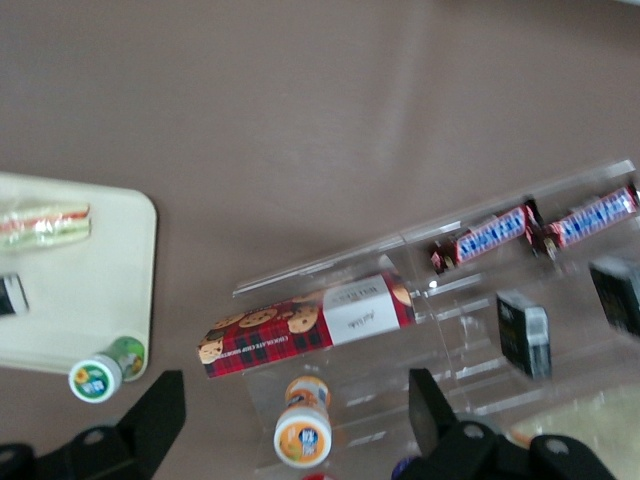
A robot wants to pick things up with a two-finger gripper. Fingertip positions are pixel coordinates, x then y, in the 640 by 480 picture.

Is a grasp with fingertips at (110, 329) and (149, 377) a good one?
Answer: No

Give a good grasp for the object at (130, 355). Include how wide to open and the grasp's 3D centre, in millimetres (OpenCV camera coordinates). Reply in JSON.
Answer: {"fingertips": [[87, 346], [124, 394]], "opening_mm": 76, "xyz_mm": [-273, 163, 477]}

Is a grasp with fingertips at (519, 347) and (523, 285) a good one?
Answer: No

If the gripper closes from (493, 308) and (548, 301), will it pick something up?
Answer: Yes

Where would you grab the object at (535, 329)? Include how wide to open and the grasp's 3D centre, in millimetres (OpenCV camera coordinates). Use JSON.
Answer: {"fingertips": [[493, 339], [554, 332]], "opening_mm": 65, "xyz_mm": [213, 102, 409]}

